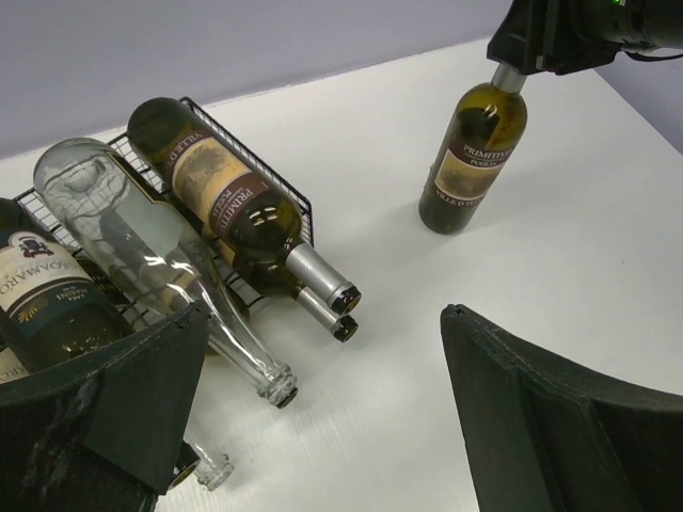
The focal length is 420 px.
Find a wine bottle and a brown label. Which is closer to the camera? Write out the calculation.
Wine bottle: at (129, 229), depth: about 35.2 cm
Brown label: at (467, 171), depth: about 45.4 cm
Depths: 35.2 < 45.4
Closer: wine bottle
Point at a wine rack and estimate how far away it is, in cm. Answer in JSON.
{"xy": [306, 213], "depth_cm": 42.5}
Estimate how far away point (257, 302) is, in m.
0.511
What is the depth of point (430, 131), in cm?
66.3
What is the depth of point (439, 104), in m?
0.695
